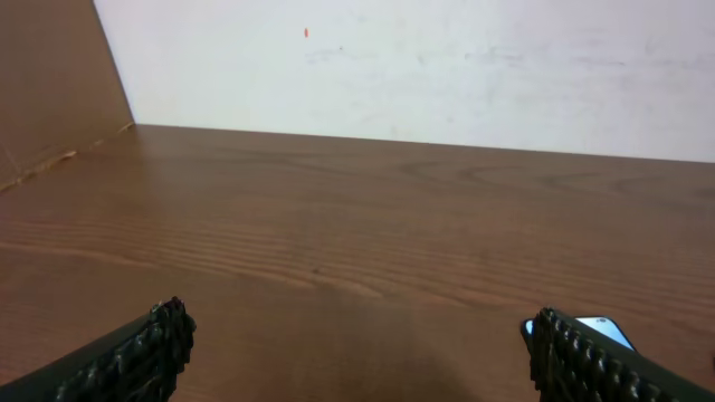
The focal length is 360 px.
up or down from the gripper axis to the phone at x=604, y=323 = down
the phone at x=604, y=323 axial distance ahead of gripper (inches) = 5.7
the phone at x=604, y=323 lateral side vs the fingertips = right
